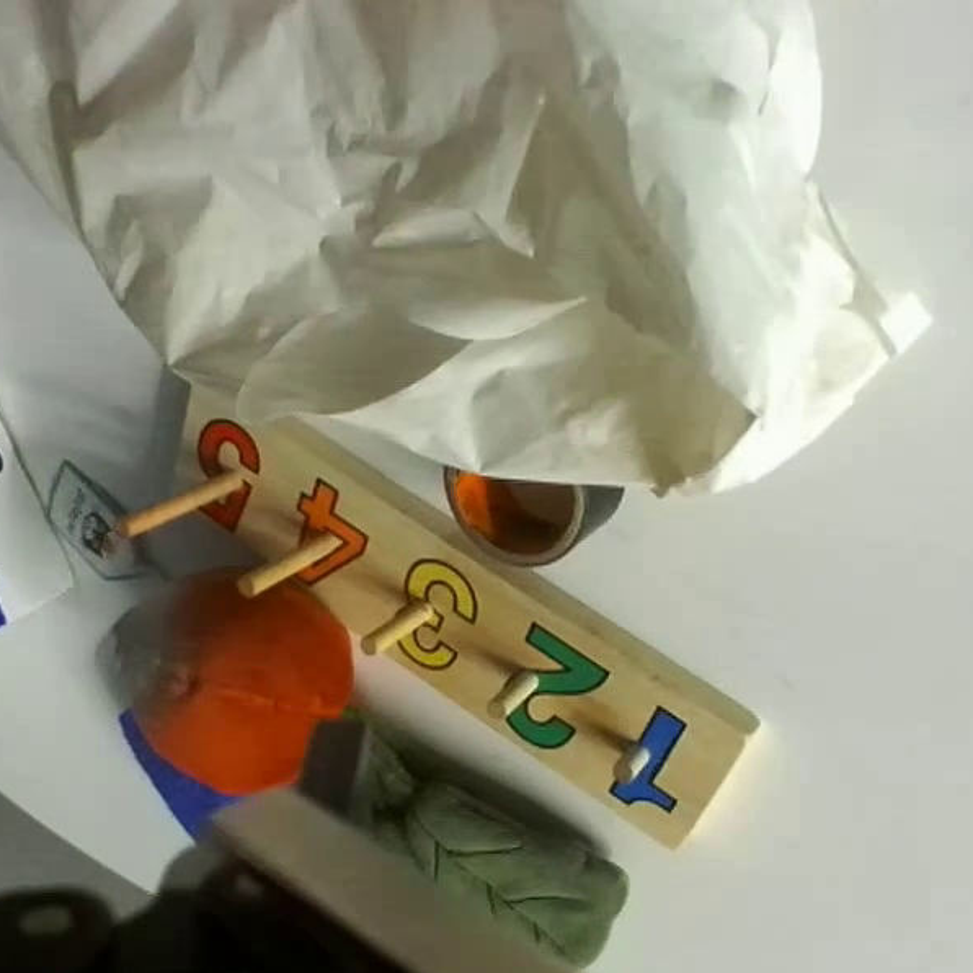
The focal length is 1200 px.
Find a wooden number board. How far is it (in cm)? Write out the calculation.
Location: (479, 629)
Edge pixels: (193, 446), (722, 789)
Span in pixels = √((722 - 193)² + (789 - 446)²) = 630 px
Real span ≈ 20.9 cm
Depth = focal length · real span / span in pixels = 1200 · 20.9 / 630 = 39.8 cm
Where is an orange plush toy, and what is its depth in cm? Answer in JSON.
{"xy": [242, 676], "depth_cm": 37.5}
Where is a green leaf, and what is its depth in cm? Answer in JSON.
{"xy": [500, 867], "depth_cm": 40.1}
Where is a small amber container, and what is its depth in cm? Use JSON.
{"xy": [526, 515], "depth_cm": 35.4}
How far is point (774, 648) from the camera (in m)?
0.35
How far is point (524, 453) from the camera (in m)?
0.32
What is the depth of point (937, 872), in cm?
35.6
